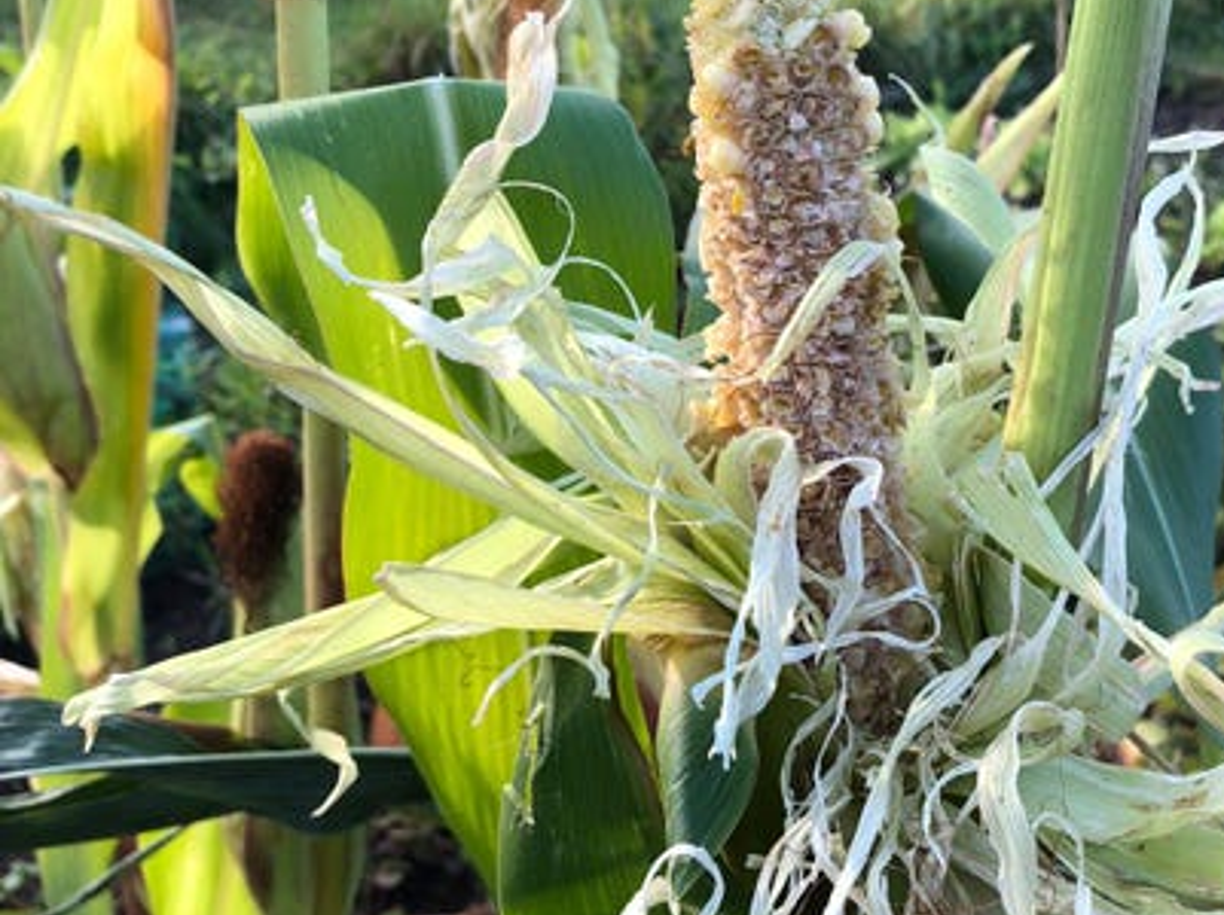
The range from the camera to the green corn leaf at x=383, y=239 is 29.6 inches.
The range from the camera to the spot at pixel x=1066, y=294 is 25.4 inches.
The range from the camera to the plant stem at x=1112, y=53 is 25.0 inches.
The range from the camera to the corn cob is 25.3 inches.
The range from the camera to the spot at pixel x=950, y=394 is 27.2 inches.
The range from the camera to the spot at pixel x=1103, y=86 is 25.1 inches.
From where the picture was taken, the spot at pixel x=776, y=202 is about 25.2 inches away.
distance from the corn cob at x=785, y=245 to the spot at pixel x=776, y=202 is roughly 0.4 inches
